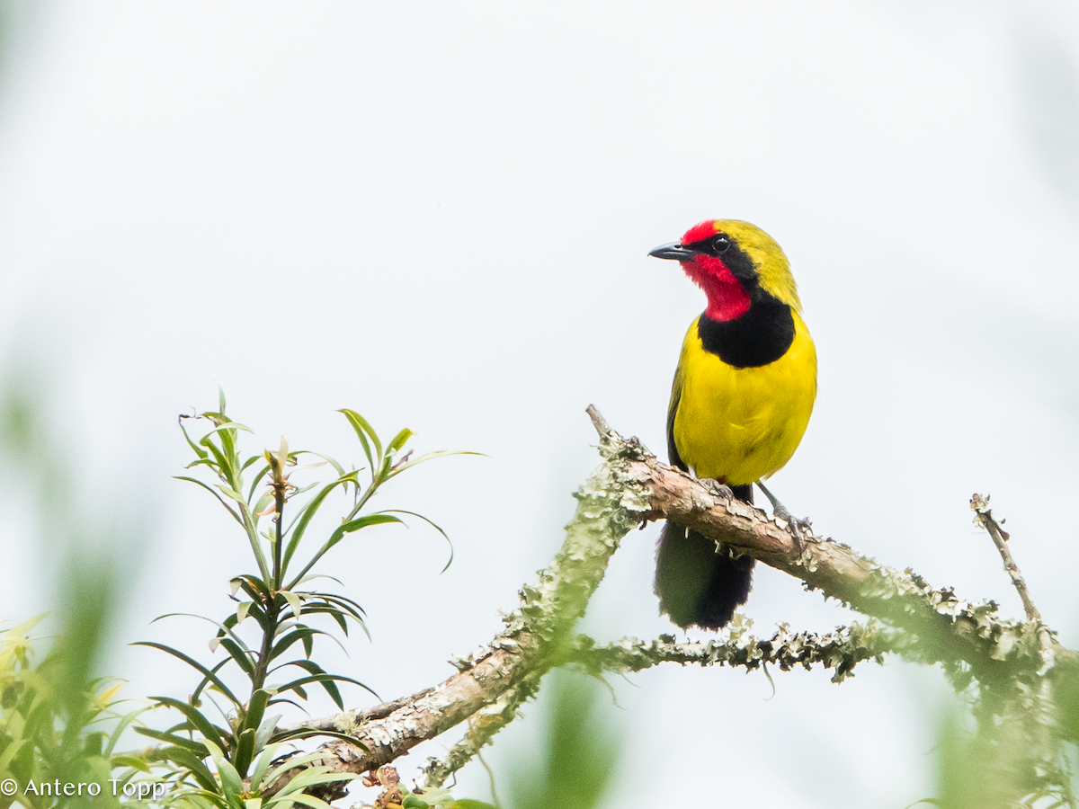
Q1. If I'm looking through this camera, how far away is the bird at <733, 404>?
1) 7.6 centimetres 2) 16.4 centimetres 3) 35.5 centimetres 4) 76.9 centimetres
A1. 4)

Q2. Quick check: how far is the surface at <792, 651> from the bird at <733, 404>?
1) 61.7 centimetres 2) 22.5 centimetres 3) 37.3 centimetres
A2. 2)

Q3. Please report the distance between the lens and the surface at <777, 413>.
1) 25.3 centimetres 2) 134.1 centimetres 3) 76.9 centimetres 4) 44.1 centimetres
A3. 3)

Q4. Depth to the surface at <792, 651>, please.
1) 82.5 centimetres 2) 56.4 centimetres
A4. 2)

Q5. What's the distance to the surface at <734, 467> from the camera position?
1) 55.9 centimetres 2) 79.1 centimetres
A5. 2)

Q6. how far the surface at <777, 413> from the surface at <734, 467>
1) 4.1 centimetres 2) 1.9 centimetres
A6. 1)

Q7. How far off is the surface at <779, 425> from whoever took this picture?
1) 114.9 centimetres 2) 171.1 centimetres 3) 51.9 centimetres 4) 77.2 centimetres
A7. 4)

